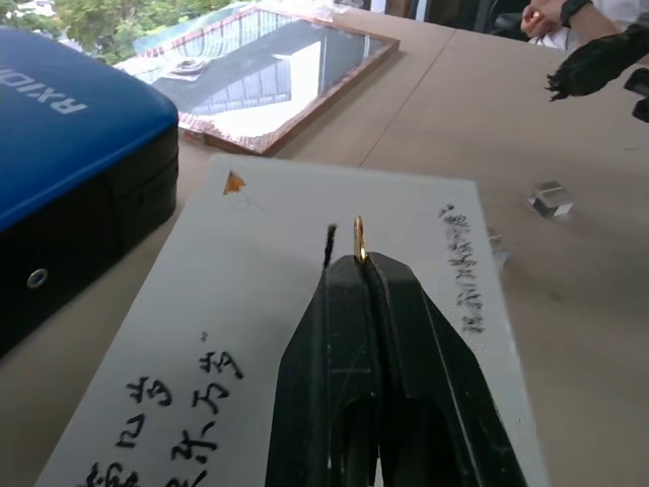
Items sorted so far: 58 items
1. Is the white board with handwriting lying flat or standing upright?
The white board is lying flat on the table.
2. Along the viewing direction, how far away is the surface at (x=471, y=307)? Report lengths in mm.
122 millimetres
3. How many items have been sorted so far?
58 items have been sorted so far.
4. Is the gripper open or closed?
The gripper is closed or very nearly closed, with its jaws together.
5. Which is closer: the spot at (x=358, y=238), the surface at (x=44, y=241)?
The spot at (x=358, y=238)
6. How far into the scene is the surface at (x=485, y=262), counting from the camera? Report lengths in mm.
134 millimetres
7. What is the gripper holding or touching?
There is a small, thin gold-coloured loop or ring at the tips of the gripper's jaws.
8. How much distance separates the camera from the surface at (x=345, y=347)? Report lengths in mm.
62 millimetres
